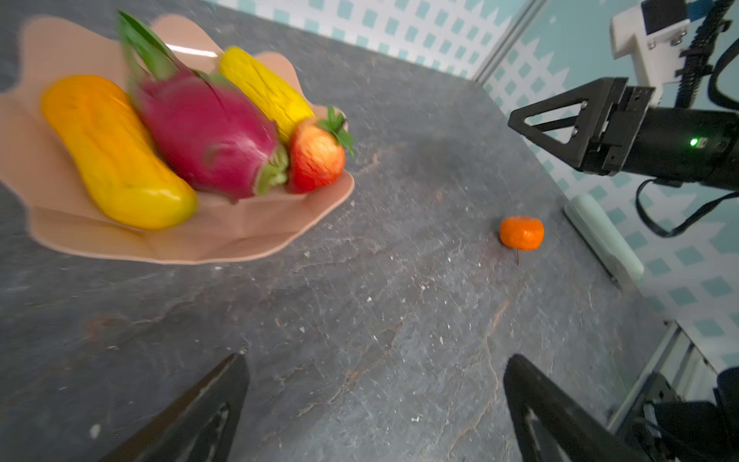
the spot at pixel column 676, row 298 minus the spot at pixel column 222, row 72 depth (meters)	0.272
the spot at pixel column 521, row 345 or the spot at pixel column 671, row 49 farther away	spot at pixel column 521, row 345
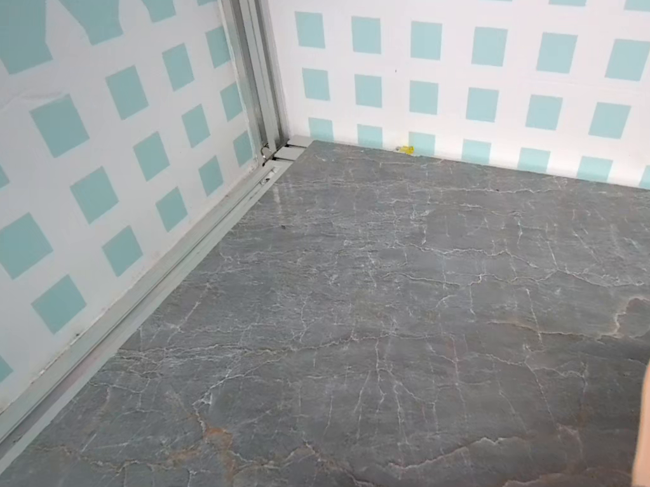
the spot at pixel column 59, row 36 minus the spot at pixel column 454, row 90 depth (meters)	-0.097
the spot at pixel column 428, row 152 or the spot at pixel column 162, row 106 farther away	spot at pixel column 428, row 152
